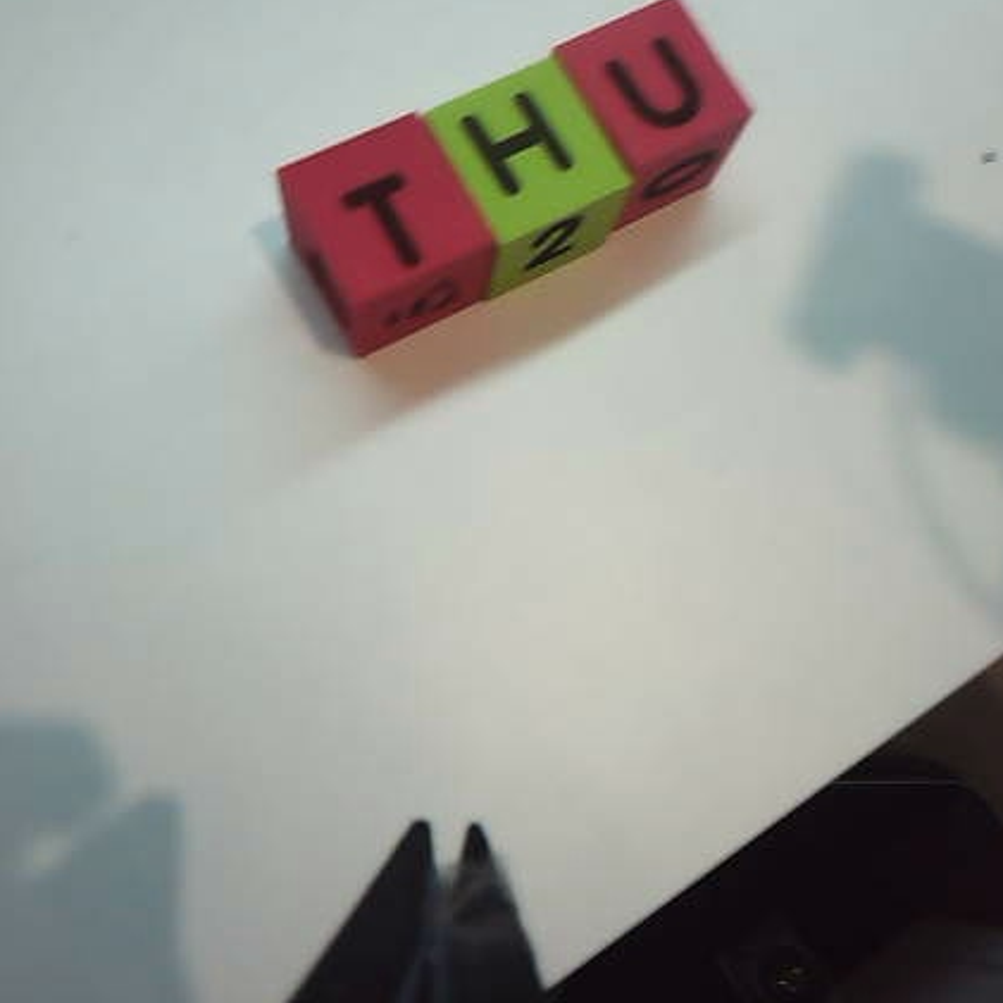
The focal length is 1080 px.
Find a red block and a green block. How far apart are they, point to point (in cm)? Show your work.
Red block: pixel (668, 108), depth ~ 36.0 cm
Green block: pixel (537, 163), depth ~ 34.8 cm
Offset in the image plane ~ 4.8 cm
Depth offset = 36.0 - 34.8 = 1.2 cm
Straight-line distance = sqrt(offset in the image plane**2 + depth offset**2) = sqrt(4.8**2 + 1.2**2) = 4.9 cm
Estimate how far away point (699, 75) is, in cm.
36.5
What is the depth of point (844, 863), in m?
0.955
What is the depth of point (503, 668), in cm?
35.2
